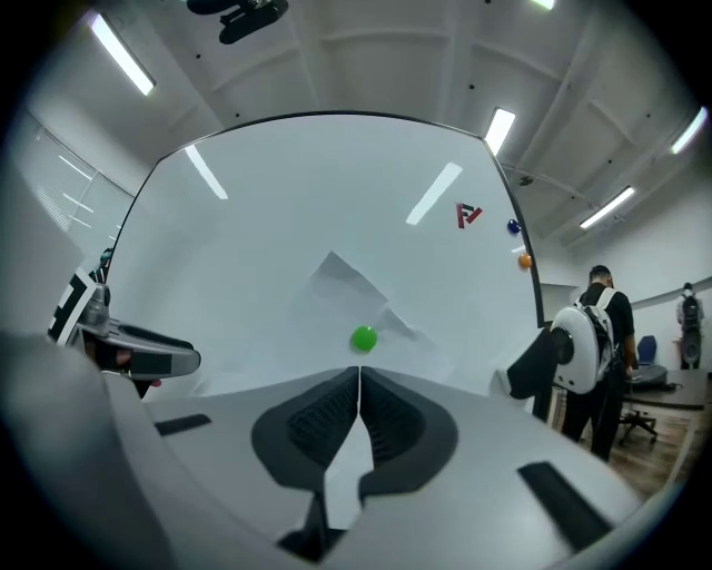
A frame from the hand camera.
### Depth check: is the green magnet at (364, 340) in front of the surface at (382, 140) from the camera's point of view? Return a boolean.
true

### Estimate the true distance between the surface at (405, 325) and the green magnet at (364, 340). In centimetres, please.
5.6 centimetres

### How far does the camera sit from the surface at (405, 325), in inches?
8.2 inches

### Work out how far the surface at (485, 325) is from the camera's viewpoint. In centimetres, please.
20.9 centimetres

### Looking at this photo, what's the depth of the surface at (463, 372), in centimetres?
19.3 centimetres

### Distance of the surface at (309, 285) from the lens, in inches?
8.7 inches

